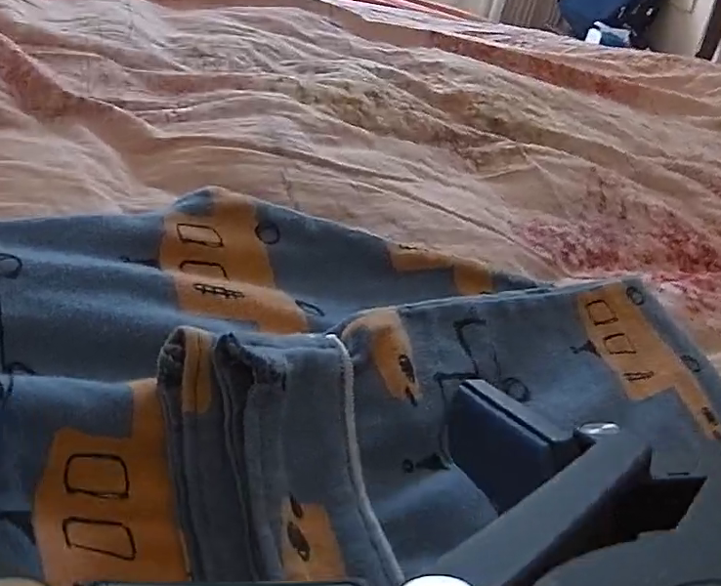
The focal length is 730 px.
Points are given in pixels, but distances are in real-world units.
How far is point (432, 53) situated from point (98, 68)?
336 mm

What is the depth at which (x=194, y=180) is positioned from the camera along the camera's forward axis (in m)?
0.310

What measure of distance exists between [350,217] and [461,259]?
0.057m

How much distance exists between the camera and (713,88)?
819 millimetres

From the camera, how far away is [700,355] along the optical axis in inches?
11.16

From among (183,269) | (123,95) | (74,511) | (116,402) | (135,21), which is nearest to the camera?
(74,511)

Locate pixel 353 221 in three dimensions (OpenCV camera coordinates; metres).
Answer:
(-0.003, -0.032, 0.320)

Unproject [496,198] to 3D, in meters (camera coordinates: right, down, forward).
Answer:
(0.080, -0.053, 0.413)

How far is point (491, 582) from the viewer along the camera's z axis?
2.65 inches

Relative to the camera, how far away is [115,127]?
0.329 metres

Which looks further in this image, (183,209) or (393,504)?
(183,209)

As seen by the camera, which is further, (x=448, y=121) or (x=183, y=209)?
(x=448, y=121)

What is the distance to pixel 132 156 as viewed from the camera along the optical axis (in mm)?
317

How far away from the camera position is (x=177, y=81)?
0.400 m

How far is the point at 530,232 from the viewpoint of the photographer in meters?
0.381

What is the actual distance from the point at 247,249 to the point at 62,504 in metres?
0.129

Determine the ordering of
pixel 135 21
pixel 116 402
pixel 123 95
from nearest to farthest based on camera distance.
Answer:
pixel 116 402
pixel 123 95
pixel 135 21

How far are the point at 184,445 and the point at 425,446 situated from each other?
0.066 meters

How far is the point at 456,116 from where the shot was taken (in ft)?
1.632

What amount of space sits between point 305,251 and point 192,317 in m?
0.065

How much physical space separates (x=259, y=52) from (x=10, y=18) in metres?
0.182

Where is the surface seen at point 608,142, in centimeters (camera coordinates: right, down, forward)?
(19.5, -11.0, 53.1)

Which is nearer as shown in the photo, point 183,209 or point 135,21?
point 183,209
